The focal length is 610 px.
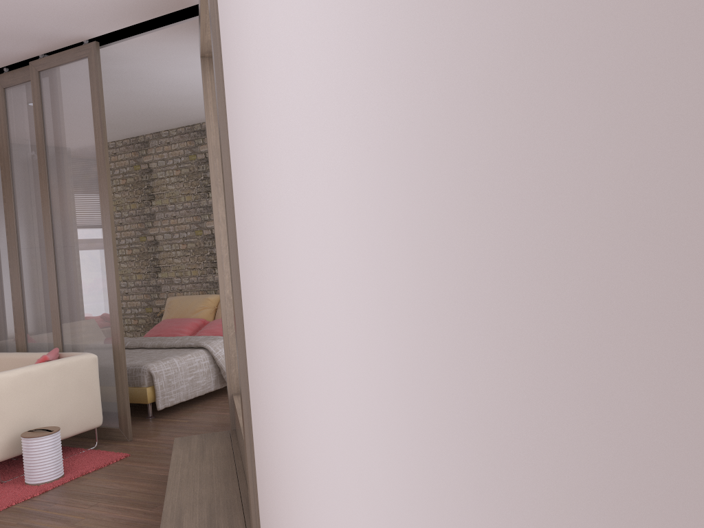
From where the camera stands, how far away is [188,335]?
7380 millimetres

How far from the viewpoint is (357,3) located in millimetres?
477

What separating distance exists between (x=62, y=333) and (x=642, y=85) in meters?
5.67

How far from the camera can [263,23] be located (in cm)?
103

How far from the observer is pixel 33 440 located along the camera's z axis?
399 cm

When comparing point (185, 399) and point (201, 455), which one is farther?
point (185, 399)

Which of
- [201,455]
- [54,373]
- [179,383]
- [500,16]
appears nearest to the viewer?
[500,16]

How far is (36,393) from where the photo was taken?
14.1 feet

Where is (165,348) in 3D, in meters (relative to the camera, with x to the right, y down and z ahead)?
(-2.00, 0.91, 6.55)

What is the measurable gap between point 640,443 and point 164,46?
18.3ft

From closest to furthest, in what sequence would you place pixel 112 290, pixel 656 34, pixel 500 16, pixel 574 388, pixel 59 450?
1. pixel 656 34
2. pixel 574 388
3. pixel 500 16
4. pixel 59 450
5. pixel 112 290

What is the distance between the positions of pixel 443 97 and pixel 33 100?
5766 millimetres

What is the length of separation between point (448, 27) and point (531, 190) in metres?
0.12

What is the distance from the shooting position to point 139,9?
4401 mm

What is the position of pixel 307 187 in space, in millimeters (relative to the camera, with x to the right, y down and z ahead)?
(-55, -95, 754)

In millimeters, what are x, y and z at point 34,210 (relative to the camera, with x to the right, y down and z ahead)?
(-2792, -469, 5365)

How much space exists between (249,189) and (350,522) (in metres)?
1.06

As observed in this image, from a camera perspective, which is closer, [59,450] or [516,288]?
[516,288]

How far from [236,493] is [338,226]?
2702 mm

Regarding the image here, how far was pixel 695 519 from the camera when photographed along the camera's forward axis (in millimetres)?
179

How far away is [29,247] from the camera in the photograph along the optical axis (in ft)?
17.8

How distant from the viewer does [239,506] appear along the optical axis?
2817mm

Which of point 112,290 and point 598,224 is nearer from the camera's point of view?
point 598,224
